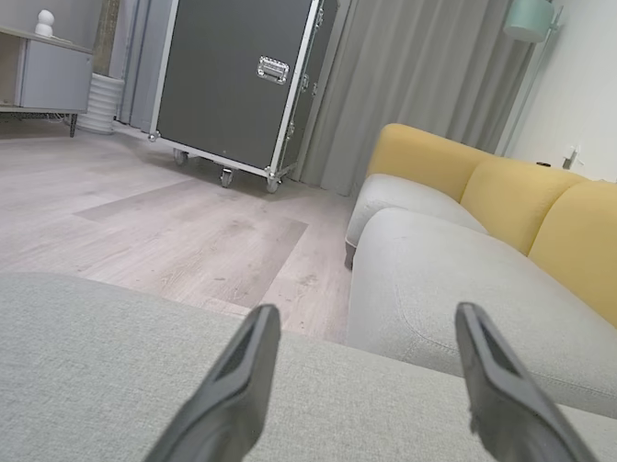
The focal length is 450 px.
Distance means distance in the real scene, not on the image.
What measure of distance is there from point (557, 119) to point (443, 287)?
2.222 m

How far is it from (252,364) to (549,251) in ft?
5.225

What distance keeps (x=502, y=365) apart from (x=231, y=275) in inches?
57.02

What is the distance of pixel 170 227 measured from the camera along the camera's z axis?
1.777 meters

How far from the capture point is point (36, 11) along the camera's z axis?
2.725m

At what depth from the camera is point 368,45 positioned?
348.6 centimetres

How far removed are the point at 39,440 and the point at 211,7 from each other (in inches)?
102.15

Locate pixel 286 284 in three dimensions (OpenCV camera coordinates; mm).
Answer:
(-74, 182, 1542)

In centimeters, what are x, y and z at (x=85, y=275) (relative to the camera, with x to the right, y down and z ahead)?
(-57.4, 11.8, 123.0)

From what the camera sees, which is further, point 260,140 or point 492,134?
point 492,134

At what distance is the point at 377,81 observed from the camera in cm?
352.5

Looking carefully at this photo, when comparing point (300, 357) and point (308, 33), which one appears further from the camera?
point (308, 33)

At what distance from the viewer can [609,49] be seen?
2164mm

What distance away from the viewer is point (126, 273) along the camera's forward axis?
1.306 m

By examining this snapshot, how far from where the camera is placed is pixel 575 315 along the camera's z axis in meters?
0.830

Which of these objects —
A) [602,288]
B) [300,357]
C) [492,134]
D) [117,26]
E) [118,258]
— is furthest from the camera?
[492,134]

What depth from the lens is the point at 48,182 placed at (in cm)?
187.3

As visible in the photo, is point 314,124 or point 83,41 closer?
point 83,41

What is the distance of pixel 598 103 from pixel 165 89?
221.7 centimetres

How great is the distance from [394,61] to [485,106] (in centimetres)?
78.0

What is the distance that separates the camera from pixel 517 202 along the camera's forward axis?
1.836 m

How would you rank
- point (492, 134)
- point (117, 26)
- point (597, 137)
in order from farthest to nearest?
point (492, 134)
point (117, 26)
point (597, 137)

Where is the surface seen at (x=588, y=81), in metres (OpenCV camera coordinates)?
(1.459, -0.791, 2.264)
